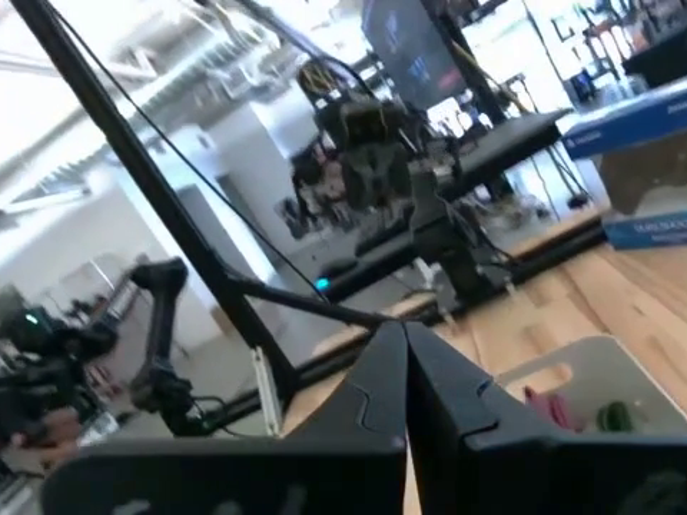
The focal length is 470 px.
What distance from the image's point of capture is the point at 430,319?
76.6 centimetres

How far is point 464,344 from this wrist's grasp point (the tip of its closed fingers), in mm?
576

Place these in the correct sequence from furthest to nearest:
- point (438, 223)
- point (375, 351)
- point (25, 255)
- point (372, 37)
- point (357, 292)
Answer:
point (25, 255), point (372, 37), point (357, 292), point (438, 223), point (375, 351)

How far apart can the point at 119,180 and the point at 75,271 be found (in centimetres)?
98.2

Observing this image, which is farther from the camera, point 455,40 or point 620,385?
point 455,40

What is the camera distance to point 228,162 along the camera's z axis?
4.681 meters

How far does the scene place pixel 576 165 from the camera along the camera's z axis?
0.619 m

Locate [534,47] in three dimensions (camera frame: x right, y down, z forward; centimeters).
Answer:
(176.6, -193.4, 419.7)

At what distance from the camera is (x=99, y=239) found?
4.561 metres

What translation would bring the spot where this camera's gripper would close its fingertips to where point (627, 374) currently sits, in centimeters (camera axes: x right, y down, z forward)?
(20.7, 7.2, 24.2)

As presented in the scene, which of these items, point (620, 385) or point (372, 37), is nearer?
point (620, 385)

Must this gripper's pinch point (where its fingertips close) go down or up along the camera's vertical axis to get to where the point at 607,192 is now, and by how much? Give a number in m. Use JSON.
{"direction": "up", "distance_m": 0.108}

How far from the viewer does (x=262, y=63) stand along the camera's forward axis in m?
4.286

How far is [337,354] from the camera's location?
0.842 meters

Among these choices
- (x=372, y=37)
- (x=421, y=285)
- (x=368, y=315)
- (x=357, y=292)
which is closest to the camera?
(x=368, y=315)

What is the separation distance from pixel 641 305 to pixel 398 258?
648mm

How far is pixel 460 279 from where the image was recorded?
73.9 cm

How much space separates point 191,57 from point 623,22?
3.675 meters

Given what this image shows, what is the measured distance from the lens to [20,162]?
4.245 metres

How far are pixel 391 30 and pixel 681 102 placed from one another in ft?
2.886

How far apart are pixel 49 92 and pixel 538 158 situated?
13.902ft

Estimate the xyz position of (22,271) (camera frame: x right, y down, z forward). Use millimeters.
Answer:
(-3064, 130, 4510)

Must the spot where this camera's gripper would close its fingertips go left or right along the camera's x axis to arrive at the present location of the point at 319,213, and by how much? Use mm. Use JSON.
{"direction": "left", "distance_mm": 41}

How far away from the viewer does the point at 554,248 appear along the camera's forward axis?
72.9 centimetres

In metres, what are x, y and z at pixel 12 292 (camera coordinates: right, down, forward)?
(-3.168, 0.337, 4.523)

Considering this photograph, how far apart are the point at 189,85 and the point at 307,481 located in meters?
4.720

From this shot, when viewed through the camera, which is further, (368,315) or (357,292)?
(357,292)
